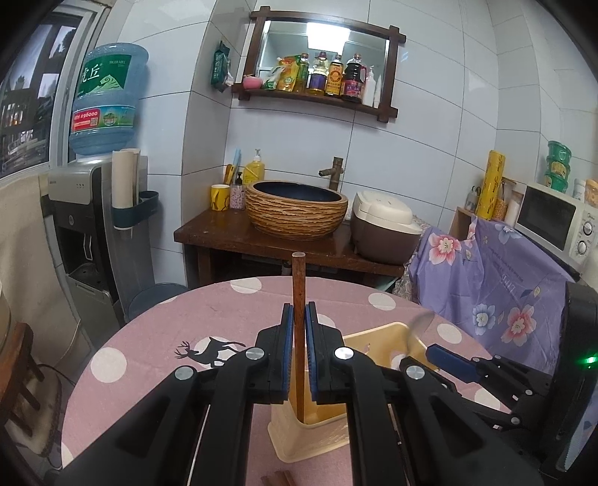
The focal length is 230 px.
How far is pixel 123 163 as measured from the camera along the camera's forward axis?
45.0 cm

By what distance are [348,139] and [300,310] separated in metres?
1.044

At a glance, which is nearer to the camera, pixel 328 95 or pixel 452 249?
pixel 452 249

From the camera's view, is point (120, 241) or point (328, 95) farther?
point (328, 95)

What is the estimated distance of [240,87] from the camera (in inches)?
32.20

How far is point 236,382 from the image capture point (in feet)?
0.203

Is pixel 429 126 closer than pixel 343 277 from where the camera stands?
No

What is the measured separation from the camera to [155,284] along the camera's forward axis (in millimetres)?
804

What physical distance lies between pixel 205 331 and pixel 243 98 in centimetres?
101.1

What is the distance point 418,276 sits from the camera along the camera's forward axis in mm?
677

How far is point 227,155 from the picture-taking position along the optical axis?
1018mm

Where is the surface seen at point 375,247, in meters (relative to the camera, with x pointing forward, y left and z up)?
(0.677, -0.230, 0.011)

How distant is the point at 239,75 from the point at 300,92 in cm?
34.0

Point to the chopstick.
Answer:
[298,299]

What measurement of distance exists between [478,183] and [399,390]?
1.439 metres

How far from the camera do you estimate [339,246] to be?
0.772m

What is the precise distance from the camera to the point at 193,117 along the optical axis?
636 mm

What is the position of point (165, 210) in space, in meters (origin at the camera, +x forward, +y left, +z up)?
(0.729, 0.491, 0.150)
